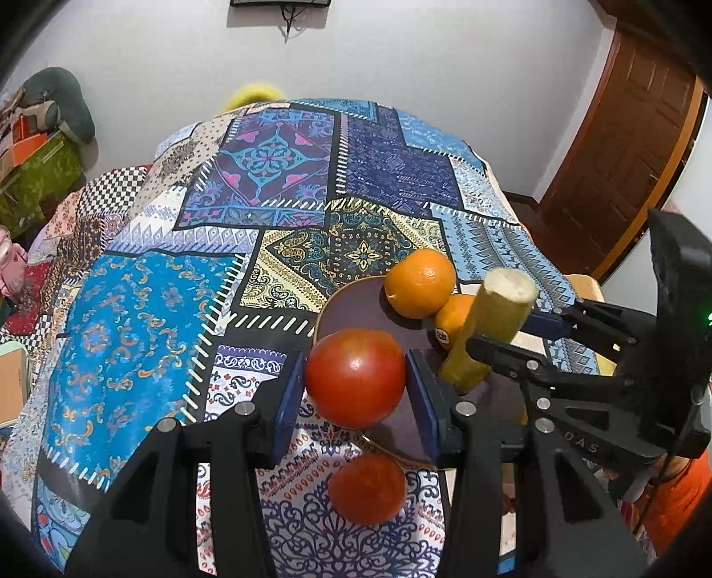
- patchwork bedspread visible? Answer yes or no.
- Yes
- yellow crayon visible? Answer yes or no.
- No
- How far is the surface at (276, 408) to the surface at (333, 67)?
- Approximately 52.1 in
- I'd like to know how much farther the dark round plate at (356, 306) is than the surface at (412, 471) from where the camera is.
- Approximately 3.2 in
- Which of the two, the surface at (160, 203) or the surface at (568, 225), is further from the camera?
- The surface at (568, 225)
